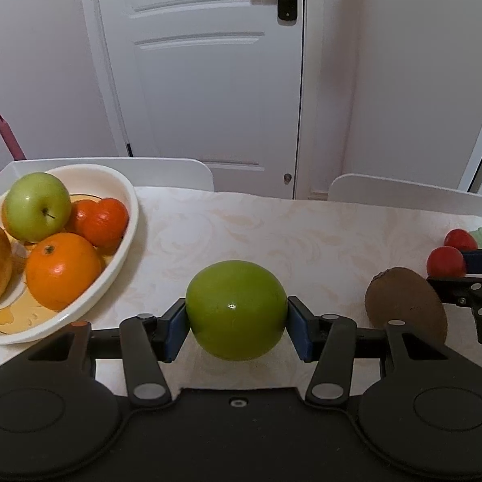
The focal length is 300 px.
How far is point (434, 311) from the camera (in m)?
0.151
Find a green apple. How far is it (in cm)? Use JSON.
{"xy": [236, 308], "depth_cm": 12.5}
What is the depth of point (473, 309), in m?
0.125
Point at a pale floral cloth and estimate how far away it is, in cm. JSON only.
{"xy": [283, 235], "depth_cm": 24.4}
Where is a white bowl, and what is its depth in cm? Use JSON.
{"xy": [123, 247], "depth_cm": 19.7}
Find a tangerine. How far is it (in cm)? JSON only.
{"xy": [100, 221], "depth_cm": 20.2}
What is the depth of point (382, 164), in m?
0.645
